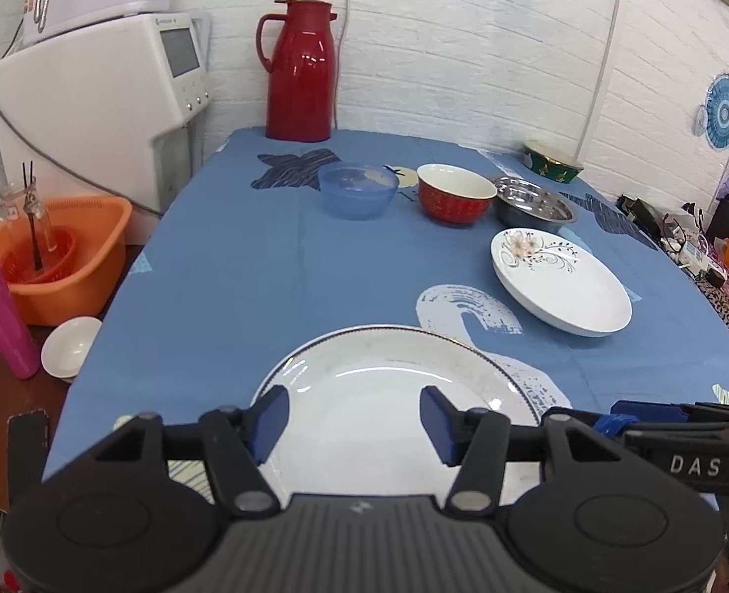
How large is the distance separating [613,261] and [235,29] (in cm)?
83.5

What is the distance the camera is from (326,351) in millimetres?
235

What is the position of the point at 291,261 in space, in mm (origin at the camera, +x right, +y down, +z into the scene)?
(-71, -34, 357)

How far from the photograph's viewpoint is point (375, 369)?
0.242 m

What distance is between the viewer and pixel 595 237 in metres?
0.529

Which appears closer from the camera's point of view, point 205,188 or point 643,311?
point 643,311

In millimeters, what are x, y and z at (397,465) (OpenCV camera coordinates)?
(20, 101, 205)

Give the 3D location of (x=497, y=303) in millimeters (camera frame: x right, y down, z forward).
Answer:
(131, 7, 350)

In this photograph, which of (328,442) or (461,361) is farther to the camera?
(461,361)

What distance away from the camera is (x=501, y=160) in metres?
0.779

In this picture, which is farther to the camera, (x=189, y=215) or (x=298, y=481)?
(x=189, y=215)

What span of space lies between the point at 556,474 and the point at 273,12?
84.5 centimetres

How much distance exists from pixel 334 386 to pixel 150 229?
0.597 metres

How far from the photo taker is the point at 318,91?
62.9cm

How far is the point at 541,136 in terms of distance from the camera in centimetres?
82.1

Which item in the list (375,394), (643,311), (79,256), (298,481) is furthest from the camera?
(79,256)

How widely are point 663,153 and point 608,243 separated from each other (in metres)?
0.744

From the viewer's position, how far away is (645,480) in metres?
0.053

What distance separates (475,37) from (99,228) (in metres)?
0.883

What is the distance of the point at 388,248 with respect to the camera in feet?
1.307

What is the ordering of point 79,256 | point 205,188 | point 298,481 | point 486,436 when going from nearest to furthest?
point 486,436 → point 298,481 → point 205,188 → point 79,256

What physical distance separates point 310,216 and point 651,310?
469 mm

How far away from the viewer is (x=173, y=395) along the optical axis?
0.225m
